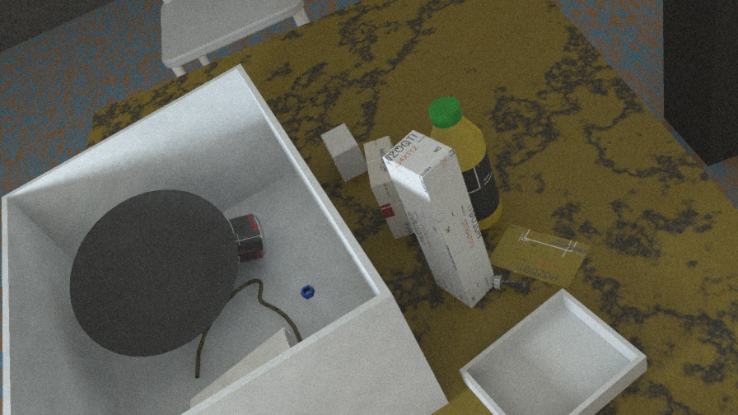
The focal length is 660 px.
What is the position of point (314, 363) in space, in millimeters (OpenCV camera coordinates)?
(-39, 111, 466)

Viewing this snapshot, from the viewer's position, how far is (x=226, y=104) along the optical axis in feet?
2.499

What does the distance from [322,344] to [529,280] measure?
257mm

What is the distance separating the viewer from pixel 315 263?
73.5 cm

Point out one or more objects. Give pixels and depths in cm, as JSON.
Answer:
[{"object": "tray", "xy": [554, 363], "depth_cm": 56.5}, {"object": "plate", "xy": [153, 272], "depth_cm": 67.7}, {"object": "bottle", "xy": [468, 157], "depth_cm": 62.0}, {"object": "block", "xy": [344, 152], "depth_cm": 78.4}]

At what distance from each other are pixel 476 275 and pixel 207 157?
14.44 inches

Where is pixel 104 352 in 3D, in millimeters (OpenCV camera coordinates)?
(-294, 162, 728)

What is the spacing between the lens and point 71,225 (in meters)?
0.767

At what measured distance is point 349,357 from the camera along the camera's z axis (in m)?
0.479

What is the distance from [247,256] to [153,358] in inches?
5.90

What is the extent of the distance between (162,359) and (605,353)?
45.5 cm

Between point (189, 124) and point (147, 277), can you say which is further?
point (189, 124)

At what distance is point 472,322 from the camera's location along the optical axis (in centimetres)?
62.2

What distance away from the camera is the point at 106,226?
691mm

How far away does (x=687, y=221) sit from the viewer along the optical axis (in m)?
0.619

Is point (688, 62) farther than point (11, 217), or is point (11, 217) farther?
point (688, 62)

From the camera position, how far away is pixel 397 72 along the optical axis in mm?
935

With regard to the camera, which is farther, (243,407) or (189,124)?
(189,124)
